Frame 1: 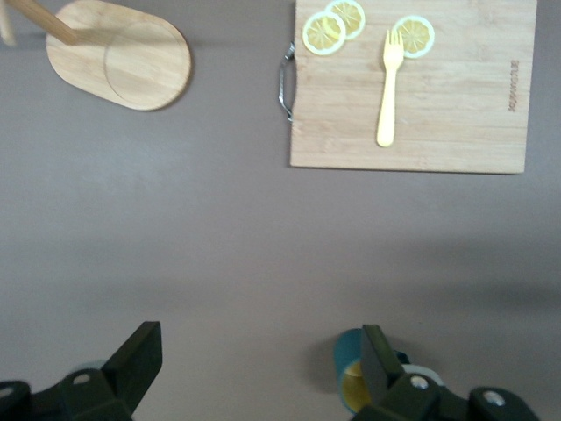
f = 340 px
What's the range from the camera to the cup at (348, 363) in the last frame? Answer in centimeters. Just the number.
42.3
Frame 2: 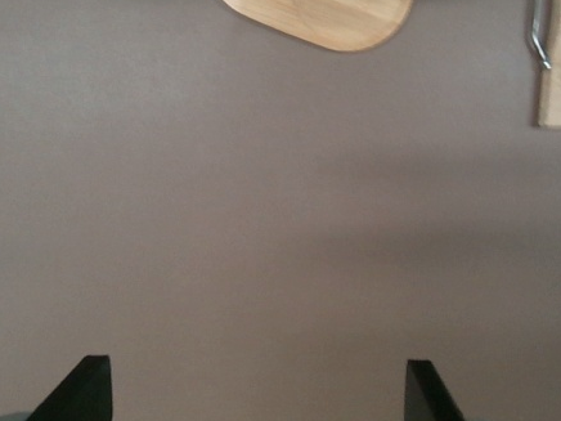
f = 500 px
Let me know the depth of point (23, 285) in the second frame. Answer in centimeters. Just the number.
56.8
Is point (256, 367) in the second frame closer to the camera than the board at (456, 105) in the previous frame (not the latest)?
no
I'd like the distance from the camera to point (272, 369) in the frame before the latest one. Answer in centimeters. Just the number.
51.8
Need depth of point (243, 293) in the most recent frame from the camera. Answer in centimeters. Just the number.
57.8
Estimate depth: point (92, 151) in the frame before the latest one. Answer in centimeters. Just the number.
51.4
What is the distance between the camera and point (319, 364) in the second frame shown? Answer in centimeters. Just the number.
59.7
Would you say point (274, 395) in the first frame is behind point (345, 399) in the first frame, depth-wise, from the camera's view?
yes
